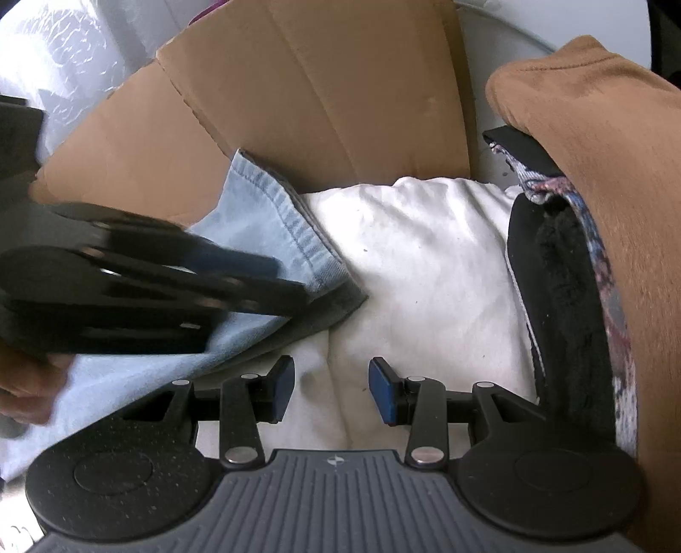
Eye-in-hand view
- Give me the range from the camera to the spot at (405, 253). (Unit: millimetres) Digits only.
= 205
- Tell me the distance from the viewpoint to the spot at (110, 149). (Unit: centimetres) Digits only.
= 34.0
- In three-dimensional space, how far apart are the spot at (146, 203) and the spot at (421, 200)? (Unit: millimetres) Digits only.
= 410
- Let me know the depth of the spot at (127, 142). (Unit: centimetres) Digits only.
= 32.2
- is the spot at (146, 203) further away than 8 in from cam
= yes
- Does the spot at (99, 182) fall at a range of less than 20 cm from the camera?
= no
